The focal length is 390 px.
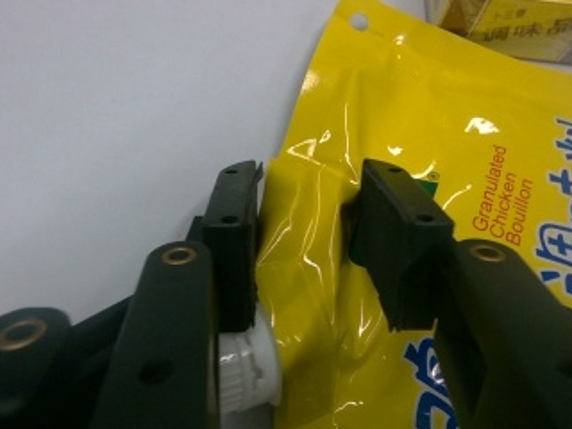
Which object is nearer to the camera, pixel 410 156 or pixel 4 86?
pixel 410 156

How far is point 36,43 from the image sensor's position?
0.451 feet

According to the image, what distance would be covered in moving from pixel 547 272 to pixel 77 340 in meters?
0.10

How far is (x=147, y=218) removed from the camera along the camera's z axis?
0.11m

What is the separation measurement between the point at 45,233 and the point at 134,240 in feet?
0.08

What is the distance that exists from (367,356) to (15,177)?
11.1 cm

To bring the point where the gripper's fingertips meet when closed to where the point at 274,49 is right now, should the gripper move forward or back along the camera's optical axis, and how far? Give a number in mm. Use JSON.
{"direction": "forward", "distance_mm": 34}

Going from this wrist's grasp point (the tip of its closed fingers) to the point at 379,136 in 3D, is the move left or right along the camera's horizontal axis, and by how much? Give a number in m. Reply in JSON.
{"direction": "right", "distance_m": 0.022}

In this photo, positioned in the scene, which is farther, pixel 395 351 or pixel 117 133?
pixel 117 133

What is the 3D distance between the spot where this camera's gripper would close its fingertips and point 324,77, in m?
0.04

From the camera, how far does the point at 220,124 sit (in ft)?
0.41

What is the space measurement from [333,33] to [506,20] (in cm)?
5.8

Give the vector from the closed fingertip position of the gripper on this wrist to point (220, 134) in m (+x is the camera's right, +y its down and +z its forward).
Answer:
(-0.025, -0.021, 0.016)

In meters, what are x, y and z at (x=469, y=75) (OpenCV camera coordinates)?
(0.057, -0.043, 0.120)

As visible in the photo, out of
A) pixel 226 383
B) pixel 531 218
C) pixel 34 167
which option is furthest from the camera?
pixel 34 167

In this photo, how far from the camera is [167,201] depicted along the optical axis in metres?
0.11

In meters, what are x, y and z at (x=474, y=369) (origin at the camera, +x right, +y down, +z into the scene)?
(0.031, 0.025, 0.063)

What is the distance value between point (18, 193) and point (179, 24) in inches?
3.24

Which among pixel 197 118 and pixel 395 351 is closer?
pixel 395 351

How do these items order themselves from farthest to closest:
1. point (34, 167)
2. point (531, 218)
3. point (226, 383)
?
point (34, 167)
point (531, 218)
point (226, 383)

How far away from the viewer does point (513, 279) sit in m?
0.06

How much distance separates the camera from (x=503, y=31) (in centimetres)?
13.1

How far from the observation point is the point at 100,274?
0.10 m

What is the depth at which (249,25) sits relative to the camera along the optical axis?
0.15 metres

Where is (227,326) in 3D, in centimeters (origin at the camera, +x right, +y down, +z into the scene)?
(-1.2, 2.2, 7.7)

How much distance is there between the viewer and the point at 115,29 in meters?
0.14
